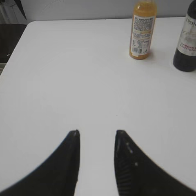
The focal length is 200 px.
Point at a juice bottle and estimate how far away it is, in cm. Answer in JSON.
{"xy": [143, 30], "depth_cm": 40.6}
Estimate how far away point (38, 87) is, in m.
0.418
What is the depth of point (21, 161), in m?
0.314
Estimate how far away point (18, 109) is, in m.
0.384
